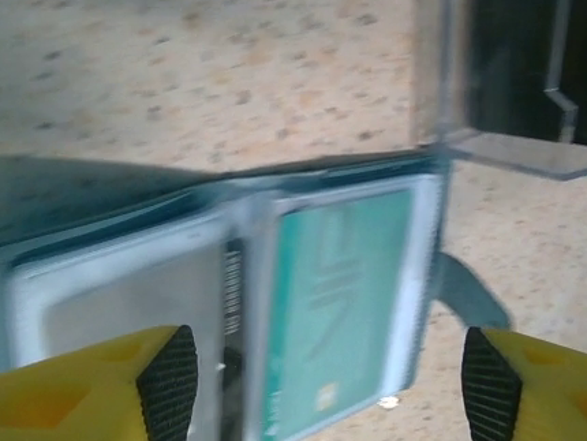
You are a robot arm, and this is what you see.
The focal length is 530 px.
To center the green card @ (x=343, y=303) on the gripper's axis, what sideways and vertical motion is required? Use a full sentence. To center the green card @ (x=343, y=303) on the tool axis, the gripper moves 5 mm right and 50 mm down.
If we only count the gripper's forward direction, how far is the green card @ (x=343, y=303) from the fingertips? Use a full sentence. The green card @ (x=343, y=303) lies ahead of the gripper tips, along the gripper axis, by 68 mm.
